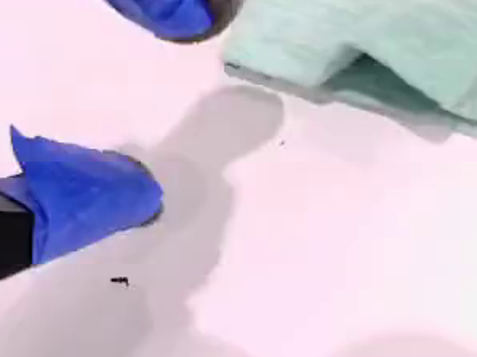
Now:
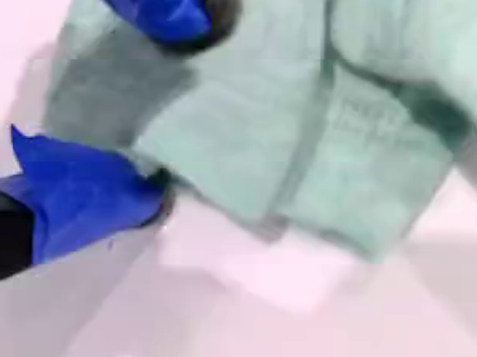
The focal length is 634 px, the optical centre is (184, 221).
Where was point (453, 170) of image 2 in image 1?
out of view
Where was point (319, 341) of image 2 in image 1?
out of view
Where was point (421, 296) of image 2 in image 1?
out of view
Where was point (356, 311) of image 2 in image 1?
out of view
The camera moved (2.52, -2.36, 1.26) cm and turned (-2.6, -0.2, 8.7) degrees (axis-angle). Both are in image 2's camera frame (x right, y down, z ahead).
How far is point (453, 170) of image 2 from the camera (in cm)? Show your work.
Same point in image 1: out of view, so can't triangulate
Depth ≈ 6.8 cm
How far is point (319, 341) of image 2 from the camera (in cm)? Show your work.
Same point in image 1: out of view, so can't triangulate
Depth ≈ 7.4 cm
